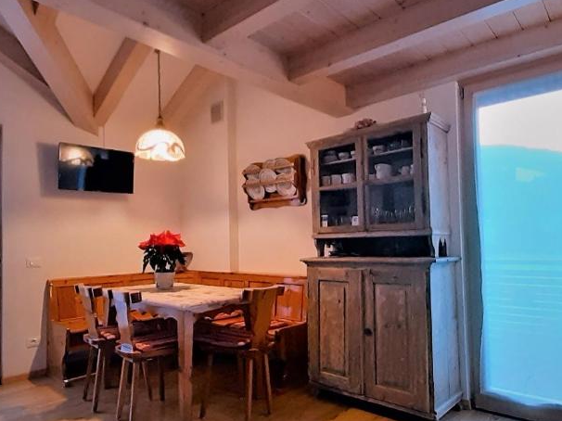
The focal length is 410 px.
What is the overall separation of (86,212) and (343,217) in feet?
9.42

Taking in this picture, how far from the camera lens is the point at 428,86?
3.29 meters

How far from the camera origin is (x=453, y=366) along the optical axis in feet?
9.79

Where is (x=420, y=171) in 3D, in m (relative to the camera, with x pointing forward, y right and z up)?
(2.91, 0.99, 0.28)

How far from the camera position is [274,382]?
3.63 meters

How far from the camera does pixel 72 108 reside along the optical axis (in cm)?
424

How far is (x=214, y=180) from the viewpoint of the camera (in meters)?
5.03

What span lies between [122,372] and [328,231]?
1.87 m

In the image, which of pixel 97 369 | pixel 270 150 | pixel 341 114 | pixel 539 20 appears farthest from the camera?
pixel 270 150

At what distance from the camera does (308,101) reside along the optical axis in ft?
11.1

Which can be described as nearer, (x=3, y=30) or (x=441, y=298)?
(x=441, y=298)

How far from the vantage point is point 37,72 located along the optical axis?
13.6 feet

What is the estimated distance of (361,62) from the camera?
2824 mm

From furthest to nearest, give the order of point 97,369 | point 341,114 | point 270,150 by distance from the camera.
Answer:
point 270,150
point 341,114
point 97,369

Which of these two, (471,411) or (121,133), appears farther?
(121,133)

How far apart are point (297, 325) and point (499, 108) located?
243 centimetres

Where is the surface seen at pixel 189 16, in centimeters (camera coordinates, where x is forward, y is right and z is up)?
(247, -54, 115)

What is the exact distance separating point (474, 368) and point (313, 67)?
2.52 m

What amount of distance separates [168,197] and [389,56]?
130 inches

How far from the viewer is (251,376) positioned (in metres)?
2.86

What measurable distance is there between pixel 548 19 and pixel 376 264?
193cm

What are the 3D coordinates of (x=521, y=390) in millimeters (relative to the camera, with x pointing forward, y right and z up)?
(2834, 1675, -1256)
